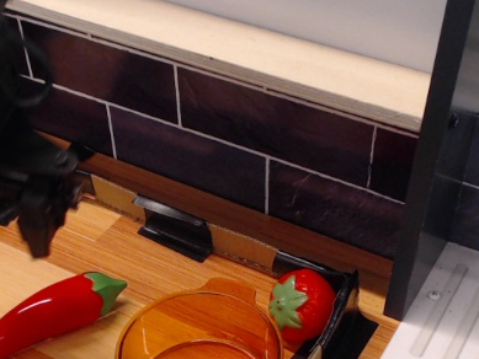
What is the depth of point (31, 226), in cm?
36.0
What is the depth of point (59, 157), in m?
0.335
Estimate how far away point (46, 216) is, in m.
0.352
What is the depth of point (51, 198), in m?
0.352
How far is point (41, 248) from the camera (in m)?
0.377
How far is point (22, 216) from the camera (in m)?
0.354
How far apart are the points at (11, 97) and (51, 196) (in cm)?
4.8
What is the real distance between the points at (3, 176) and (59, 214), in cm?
4.3
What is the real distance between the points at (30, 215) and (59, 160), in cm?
3.4
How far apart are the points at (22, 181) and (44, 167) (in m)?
0.024
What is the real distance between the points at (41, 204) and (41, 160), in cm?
2.1
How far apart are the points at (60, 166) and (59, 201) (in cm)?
2.5
